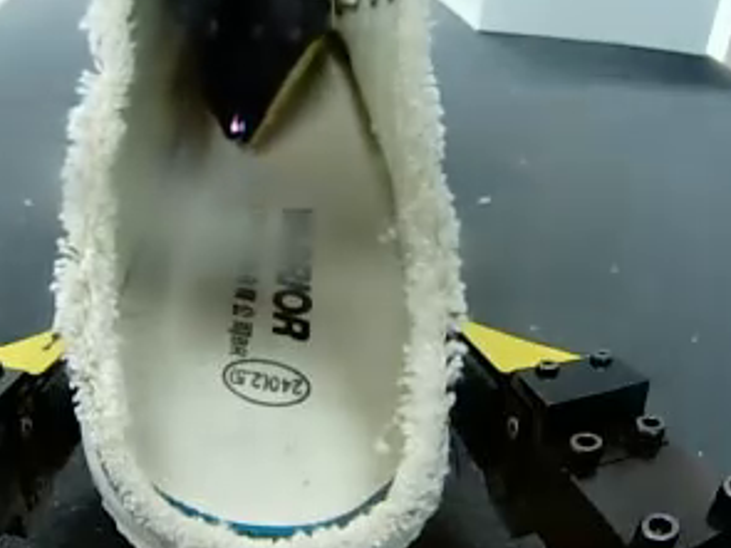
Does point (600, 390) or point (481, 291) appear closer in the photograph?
point (600, 390)

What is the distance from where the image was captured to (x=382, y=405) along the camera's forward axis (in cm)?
10.6

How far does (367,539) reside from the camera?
0.077m

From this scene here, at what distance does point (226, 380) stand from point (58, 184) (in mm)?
123

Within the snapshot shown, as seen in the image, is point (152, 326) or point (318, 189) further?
point (318, 189)

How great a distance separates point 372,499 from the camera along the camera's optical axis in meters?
0.088

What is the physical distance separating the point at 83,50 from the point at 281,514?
11.35 inches

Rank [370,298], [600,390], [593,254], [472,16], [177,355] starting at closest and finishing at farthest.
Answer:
[600,390] < [177,355] < [370,298] < [593,254] < [472,16]

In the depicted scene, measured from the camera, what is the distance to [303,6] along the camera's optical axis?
134 millimetres

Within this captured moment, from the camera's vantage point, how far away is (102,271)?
0.086m

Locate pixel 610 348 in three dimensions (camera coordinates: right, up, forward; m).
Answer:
(0.080, -0.028, 0.158)

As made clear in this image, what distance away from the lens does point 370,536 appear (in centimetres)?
7.7

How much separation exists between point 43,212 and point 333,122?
107mm

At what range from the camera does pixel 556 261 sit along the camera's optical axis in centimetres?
18.5

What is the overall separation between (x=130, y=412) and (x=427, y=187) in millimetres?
70

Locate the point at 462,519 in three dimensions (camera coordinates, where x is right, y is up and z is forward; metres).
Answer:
(0.025, -0.060, 0.115)

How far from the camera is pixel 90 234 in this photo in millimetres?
86

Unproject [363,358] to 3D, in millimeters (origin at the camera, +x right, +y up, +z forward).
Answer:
(0, -18, 114)

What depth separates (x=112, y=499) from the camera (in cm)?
7.5

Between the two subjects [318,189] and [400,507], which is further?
[318,189]

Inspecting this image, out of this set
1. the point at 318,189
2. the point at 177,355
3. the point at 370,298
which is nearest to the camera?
the point at 177,355

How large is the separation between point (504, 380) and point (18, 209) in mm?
166

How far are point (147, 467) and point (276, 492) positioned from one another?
0.073 feet
